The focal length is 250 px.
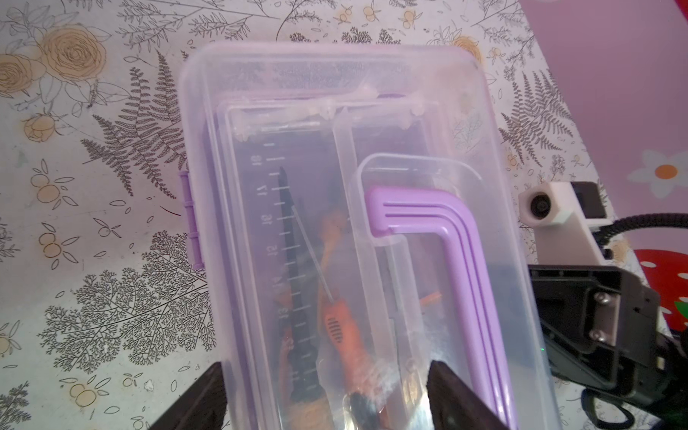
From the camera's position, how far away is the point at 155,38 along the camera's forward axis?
0.203 m

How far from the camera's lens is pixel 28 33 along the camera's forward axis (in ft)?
0.578

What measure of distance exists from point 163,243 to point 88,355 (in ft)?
0.274

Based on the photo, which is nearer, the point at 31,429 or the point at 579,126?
the point at 31,429

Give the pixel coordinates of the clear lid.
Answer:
(275, 149)

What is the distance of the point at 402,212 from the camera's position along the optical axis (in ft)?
0.354

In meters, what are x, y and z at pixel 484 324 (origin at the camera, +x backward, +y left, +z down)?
(-0.117, -0.063, 0.047)

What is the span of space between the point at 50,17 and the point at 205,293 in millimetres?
221

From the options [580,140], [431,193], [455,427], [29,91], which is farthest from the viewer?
[580,140]

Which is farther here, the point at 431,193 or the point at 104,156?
the point at 104,156

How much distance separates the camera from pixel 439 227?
0.112 meters

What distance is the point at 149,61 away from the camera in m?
0.199

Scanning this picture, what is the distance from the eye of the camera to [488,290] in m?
0.118

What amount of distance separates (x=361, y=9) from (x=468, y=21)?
13.6 cm

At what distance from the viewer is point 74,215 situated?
169 millimetres

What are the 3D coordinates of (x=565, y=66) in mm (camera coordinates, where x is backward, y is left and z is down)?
(-392, -312, -195)

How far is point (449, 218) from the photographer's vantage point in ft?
0.376

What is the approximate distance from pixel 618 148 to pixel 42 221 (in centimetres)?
63.1
